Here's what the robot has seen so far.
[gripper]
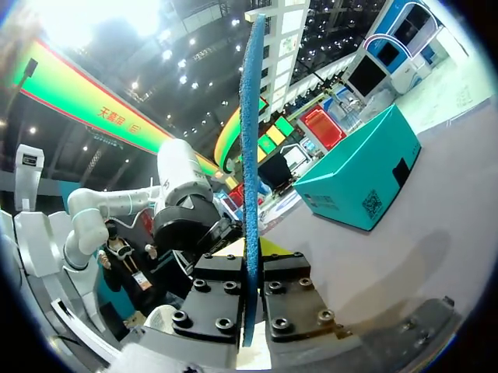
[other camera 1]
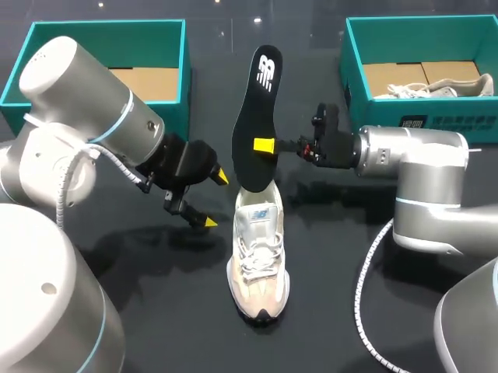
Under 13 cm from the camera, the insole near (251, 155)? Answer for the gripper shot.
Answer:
Yes.
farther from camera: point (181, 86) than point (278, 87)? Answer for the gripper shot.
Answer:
No.
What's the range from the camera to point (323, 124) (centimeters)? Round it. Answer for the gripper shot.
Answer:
In camera coordinates, point (323, 124) has a depth of 691 cm.
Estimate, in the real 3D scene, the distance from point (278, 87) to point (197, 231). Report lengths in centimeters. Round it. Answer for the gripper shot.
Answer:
The distance of point (278, 87) from point (197, 231) is about 879 cm.
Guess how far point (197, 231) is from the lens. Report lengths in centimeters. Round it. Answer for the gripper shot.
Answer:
Point (197, 231) sits 21 cm from the camera.
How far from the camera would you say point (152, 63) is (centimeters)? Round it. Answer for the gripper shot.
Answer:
The camera is separated from point (152, 63) by 347 cm.
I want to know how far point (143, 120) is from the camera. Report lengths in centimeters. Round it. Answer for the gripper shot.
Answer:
From the lens, point (143, 120) is about 491 cm away.
